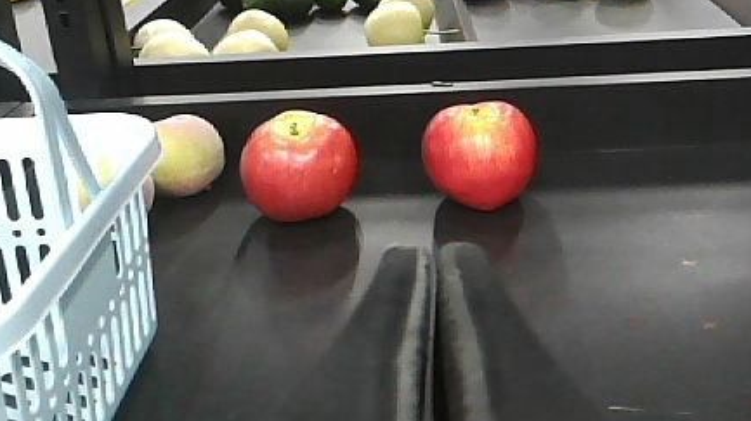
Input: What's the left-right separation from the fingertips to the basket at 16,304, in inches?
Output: 7 in to the left.
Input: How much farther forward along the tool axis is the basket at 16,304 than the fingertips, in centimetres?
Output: Estimated 21 cm.
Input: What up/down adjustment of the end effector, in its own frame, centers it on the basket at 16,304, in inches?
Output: It's 6 in down.
